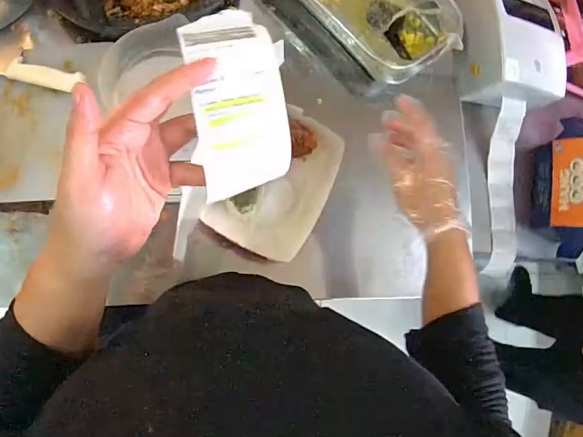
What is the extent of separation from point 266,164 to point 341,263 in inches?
21.68

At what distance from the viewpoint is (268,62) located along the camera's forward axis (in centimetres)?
27.4

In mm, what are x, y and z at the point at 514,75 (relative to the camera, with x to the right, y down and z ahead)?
(381, -259, 676)

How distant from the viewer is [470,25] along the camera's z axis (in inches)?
27.85

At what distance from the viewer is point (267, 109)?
10.80 inches

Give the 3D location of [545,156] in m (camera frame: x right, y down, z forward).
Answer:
(0.520, -0.148, 0.814)

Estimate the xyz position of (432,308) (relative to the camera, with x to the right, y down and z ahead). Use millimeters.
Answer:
(144, 85, 435)

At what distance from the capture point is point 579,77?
0.833m

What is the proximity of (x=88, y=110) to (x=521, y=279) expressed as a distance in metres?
1.776

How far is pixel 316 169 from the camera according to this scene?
0.573m

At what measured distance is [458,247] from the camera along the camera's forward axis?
0.425 m

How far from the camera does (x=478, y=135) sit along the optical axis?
81.0cm

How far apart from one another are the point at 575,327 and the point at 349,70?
1244 millimetres

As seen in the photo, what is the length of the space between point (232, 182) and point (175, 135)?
5.7 centimetres

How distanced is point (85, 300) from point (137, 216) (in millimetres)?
63

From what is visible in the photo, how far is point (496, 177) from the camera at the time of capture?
78.6cm

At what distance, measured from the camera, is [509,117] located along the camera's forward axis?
29.52 inches
